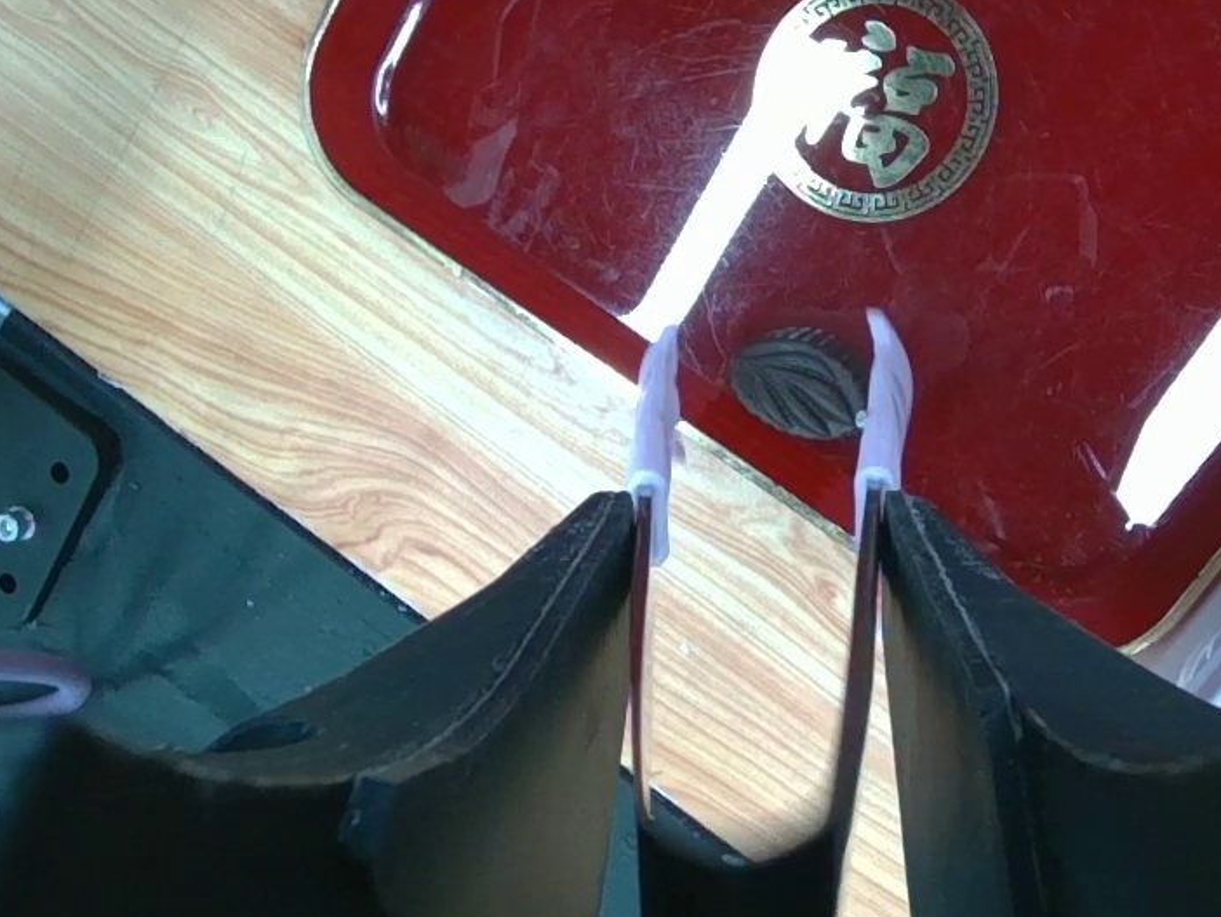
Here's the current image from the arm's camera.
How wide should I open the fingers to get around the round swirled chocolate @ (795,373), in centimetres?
3.1 centimeters

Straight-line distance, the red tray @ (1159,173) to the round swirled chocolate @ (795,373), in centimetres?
9.1 centimeters

